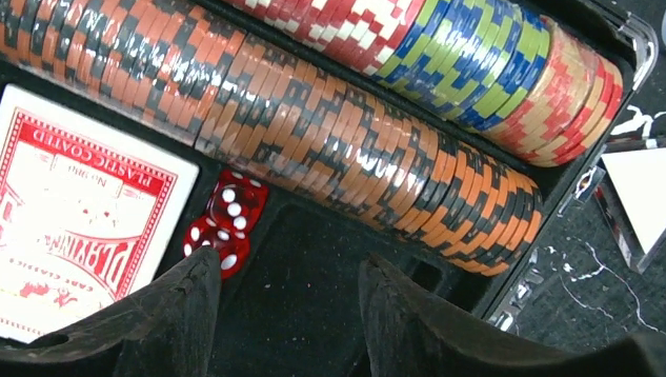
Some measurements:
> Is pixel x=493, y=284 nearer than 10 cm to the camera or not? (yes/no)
no
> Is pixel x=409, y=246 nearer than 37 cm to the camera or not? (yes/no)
yes
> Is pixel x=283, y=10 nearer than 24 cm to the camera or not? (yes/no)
yes
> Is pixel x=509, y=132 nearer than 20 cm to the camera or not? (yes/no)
yes
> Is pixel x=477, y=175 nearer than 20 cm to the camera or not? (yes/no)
yes
